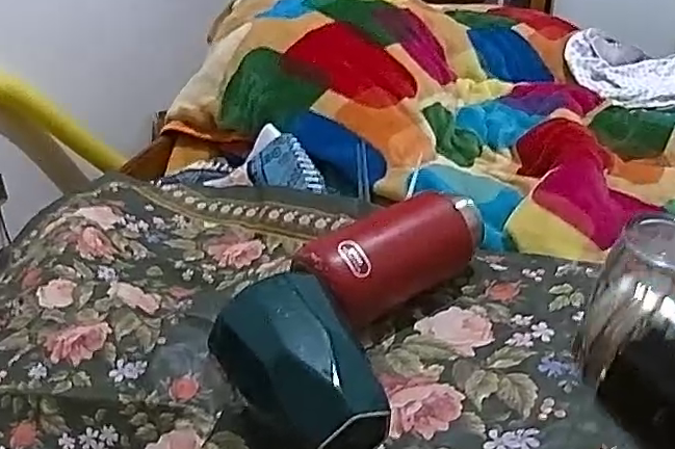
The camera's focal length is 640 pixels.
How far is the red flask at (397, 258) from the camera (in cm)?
39.3
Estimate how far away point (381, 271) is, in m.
0.370
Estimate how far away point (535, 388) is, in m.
0.361
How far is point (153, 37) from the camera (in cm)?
157.6
